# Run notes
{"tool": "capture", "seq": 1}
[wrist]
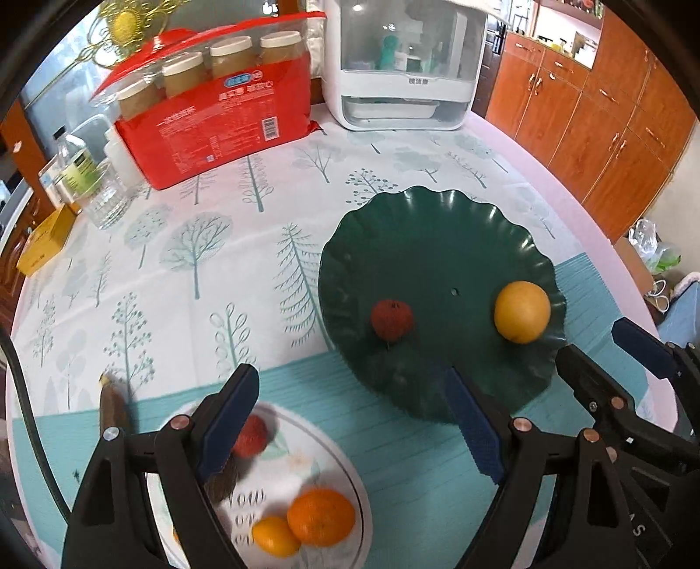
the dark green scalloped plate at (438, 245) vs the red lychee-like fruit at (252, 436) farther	dark green scalloped plate
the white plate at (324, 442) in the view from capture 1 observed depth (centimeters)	17.9
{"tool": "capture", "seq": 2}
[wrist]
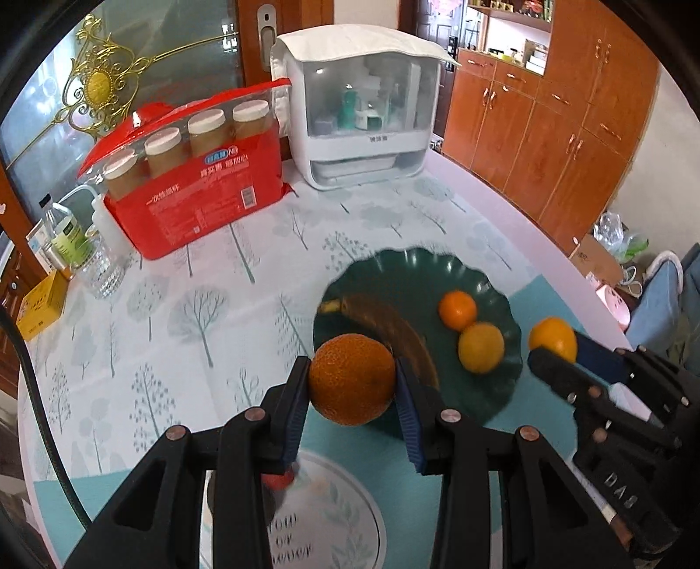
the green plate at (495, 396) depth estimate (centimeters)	24.0
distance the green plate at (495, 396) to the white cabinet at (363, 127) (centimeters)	42.6
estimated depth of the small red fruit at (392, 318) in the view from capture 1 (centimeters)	19.5
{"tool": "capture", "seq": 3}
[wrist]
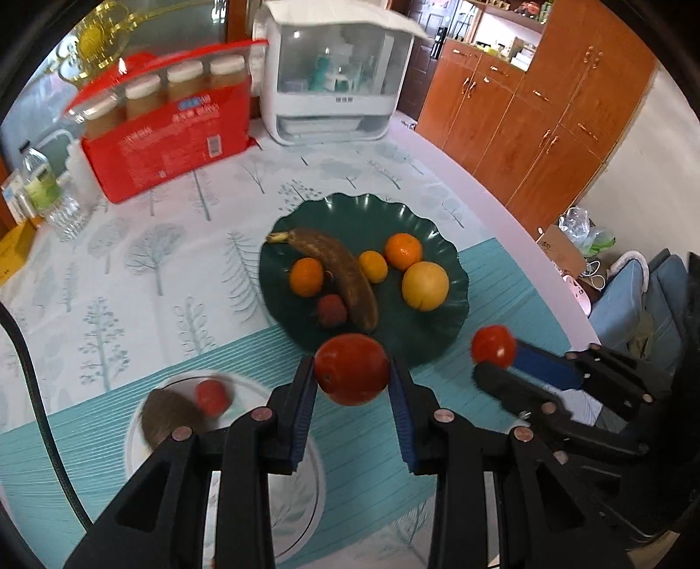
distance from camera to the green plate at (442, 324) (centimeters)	27.9
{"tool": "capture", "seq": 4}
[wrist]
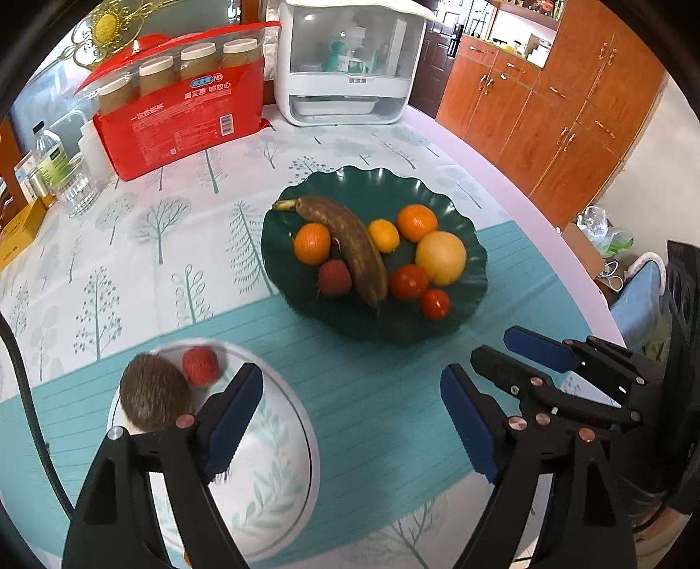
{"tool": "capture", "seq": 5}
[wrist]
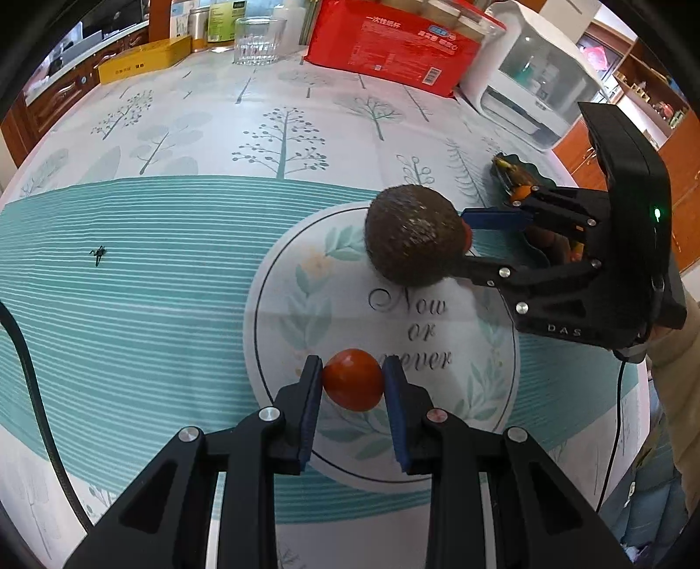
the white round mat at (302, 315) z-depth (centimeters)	15.1
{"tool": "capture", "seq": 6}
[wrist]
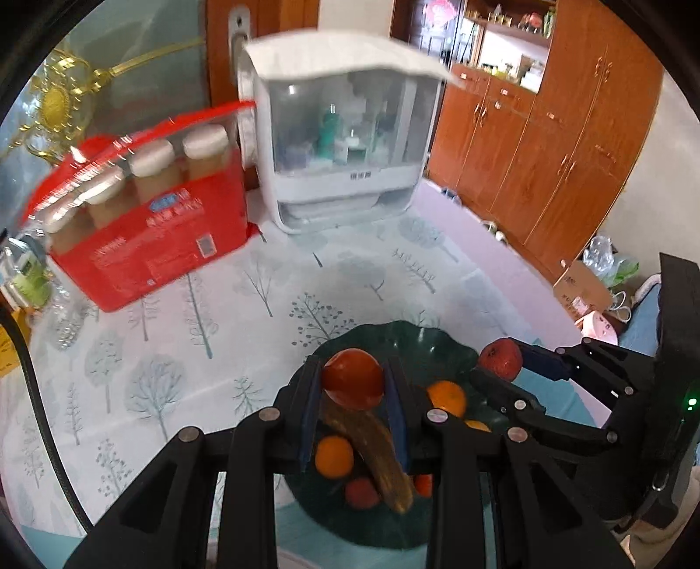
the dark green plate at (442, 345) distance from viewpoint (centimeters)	28.8
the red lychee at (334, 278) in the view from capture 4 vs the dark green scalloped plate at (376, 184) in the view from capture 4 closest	red lychee
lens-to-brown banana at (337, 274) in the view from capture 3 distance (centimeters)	26.5
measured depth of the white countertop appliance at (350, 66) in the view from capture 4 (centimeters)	33.6
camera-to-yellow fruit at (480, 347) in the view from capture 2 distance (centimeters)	24.5
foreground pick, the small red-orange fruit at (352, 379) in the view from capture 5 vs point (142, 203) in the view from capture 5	small red-orange fruit at (352, 379) in the view from capture 5
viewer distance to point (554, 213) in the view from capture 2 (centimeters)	130.1
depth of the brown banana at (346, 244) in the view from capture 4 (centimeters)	24.2
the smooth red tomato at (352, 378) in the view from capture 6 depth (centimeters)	10.6
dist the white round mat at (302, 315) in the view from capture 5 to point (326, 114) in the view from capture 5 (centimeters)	23.4
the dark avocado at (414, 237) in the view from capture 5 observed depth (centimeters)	13.3
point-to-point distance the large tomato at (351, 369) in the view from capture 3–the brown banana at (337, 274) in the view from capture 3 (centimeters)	16.9
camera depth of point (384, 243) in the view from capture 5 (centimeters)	14.0
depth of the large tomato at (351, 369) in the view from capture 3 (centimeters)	10.4
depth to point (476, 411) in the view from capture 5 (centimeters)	15.4
